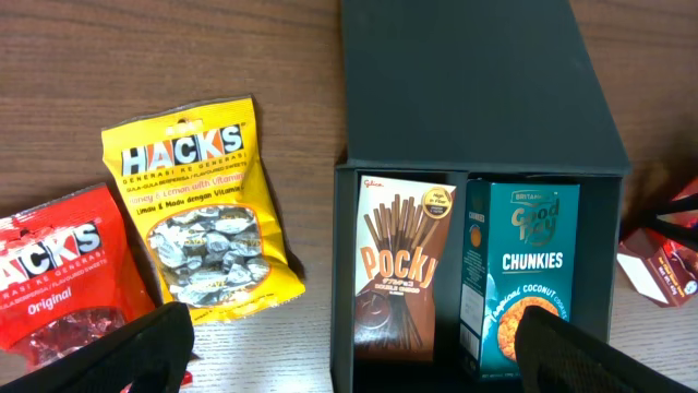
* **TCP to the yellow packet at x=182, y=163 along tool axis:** 171 millimetres
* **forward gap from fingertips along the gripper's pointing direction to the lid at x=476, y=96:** 182 millimetres
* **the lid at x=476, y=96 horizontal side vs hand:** right
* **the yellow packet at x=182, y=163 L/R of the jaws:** left
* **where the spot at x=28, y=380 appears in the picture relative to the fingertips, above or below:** below
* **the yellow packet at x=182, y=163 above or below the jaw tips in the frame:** above
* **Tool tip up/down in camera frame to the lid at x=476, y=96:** up
